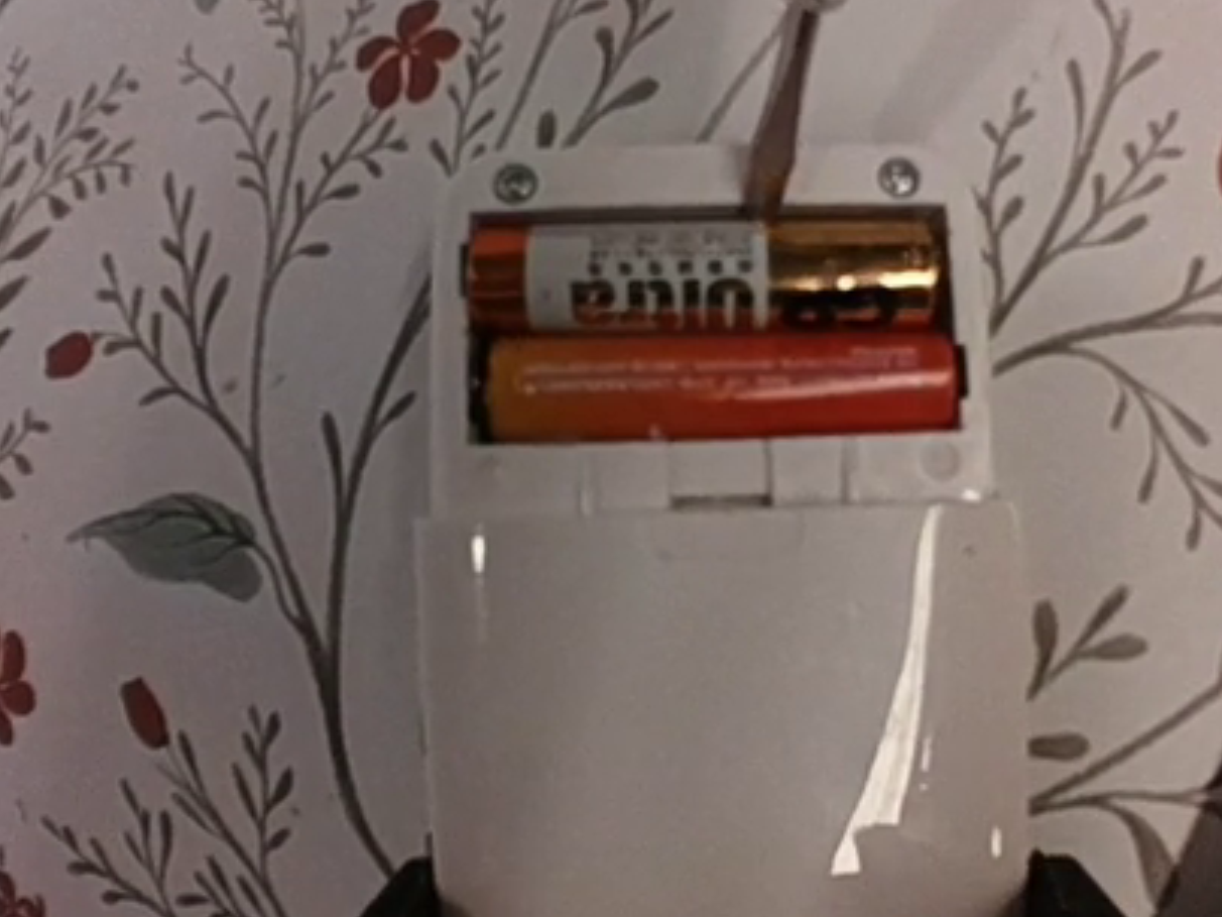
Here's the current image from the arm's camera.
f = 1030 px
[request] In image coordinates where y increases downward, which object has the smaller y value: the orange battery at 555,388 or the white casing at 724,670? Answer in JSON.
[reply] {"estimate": "the orange battery"}
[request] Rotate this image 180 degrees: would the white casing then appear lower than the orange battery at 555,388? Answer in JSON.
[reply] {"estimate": "no"}
